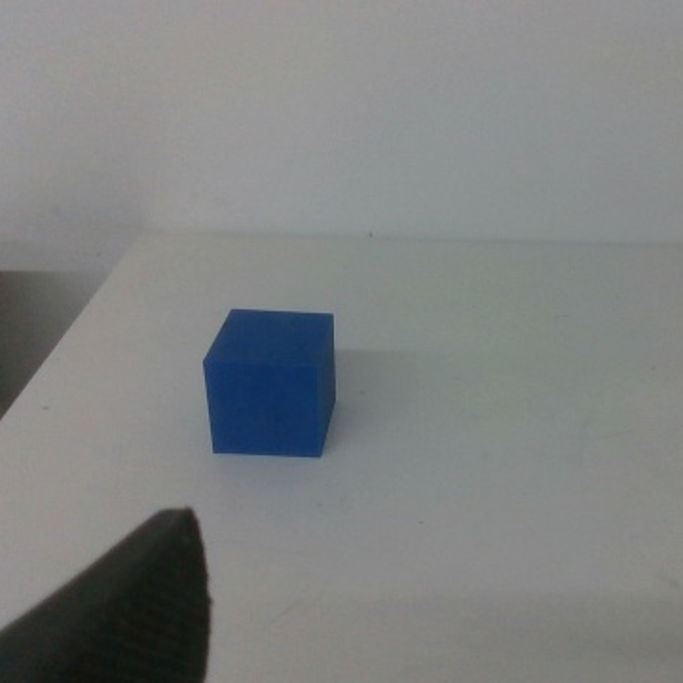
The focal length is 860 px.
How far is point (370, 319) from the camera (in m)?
0.540
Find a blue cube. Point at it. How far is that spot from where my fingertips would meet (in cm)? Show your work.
Where the fingertips would meet: at (482, 552), depth ~ 11.9 cm
Blue cube: at (270, 359), depth ~ 38.4 cm
Forward = object depth - fingertip depth = 38.4 - 11.9 = 26.5 cm
Right of the fingertips ~ -8.6 cm
Down from the fingertips ~ -2.2 cm
Distance = sqrt(forward**2 + right**2 + down**2) = sqrt(26.5**2 + (-8.6)**2 + (-2.2)**2) = 27.9 cm
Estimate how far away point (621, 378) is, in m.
0.484
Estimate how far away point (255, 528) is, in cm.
37.1
